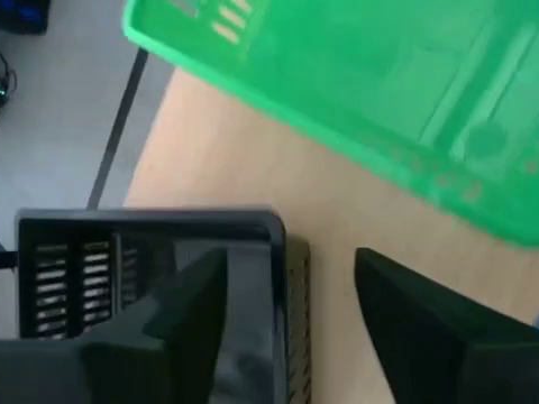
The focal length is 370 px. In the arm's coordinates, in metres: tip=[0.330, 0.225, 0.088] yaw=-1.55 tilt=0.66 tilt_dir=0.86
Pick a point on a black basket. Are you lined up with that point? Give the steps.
Black basket: pixel (97, 269)
Going straight down, the gripper lands at: (348, 257)
Offset right in the image ≈ -0.183 m
Offset up in the image ≈ -0.015 m
Image right, in the arm's axes = (cos(yaw), sin(yaw)) = (cos(-1.55), sin(-1.55)) = (0.021, -1.000)
Image up, in the arm's axes = (-sin(yaw), cos(yaw)) = (1.000, 0.021)
Move = offset right × image right + offset up × image up = -0.183 × (0.021, -1.000) + (-0.015) × (1.000, 0.021) = (-0.019, 0.183) m
Goal = tip + move = (0.330, 0.225) + (-0.019, 0.183) = (0.311, 0.408) m
Distance to move = √((-0.019)² + 0.183²) = 0.184 m
Lined up (within 0.02 m)? 0.184 ≥ 0.02, so no
